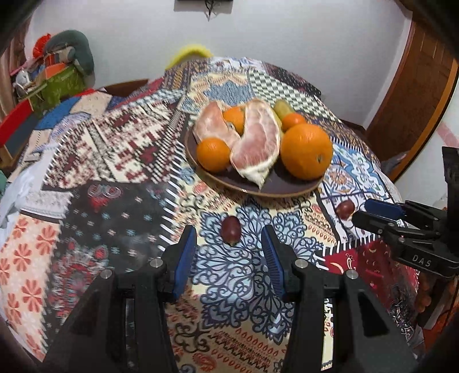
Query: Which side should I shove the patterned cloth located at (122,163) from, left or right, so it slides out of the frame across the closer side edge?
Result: right
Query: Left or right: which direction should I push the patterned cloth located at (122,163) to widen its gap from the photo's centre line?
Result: left
